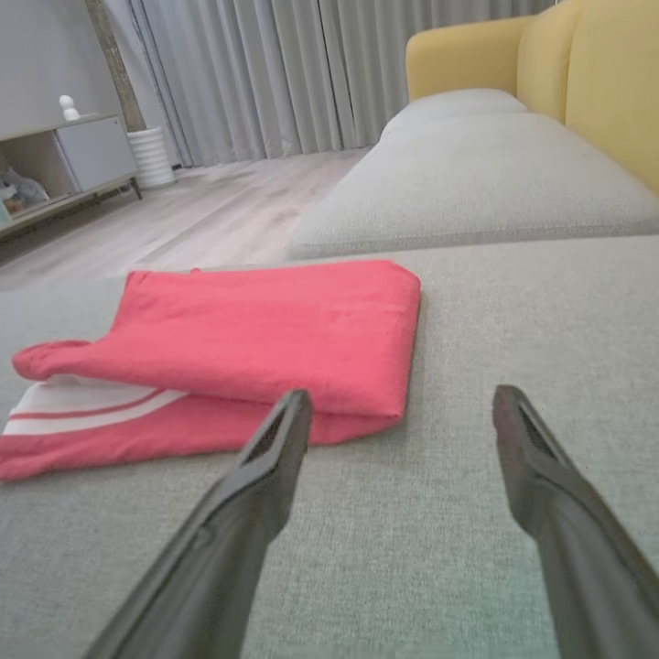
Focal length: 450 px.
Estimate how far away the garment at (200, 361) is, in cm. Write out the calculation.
Actual size ≈ 20.5 cm
Opposite edges: (33, 380), (413, 337)
Size in the image = √((413 − 33)² + (380 − 337)²) = 382 px
Depth = focal length × actual size / size in the image = 450 × 20.5 / 382 = 24.1 cm
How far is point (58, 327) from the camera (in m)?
0.368
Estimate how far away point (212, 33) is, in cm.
310.2
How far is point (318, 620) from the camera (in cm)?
15.6
